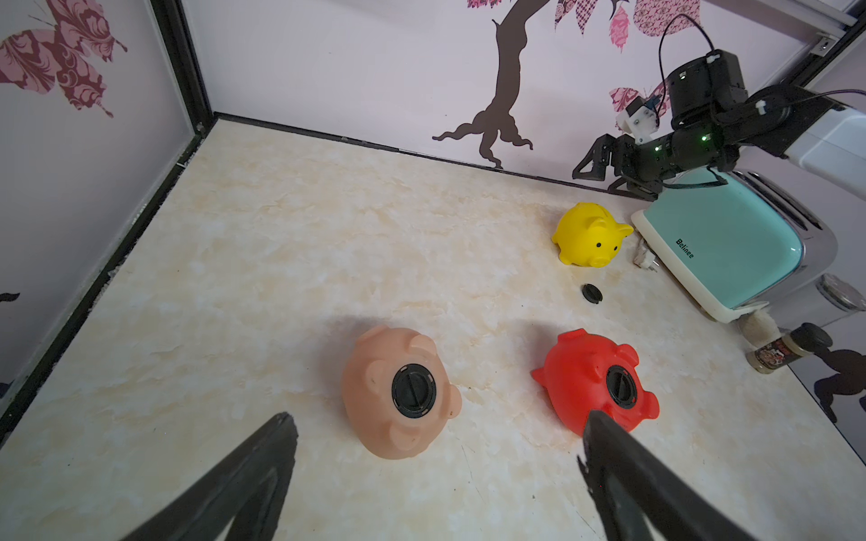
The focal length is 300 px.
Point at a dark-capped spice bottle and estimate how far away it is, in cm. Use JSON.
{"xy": [765, 363], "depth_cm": 54.2}
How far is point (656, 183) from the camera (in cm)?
49.0
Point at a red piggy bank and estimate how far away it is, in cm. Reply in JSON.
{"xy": [587, 376], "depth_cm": 33.9}
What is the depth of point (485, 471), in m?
0.340
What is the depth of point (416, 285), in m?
0.467
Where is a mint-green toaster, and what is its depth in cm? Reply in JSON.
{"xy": [738, 239], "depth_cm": 55.3}
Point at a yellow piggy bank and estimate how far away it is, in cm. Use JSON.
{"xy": [587, 235], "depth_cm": 52.5}
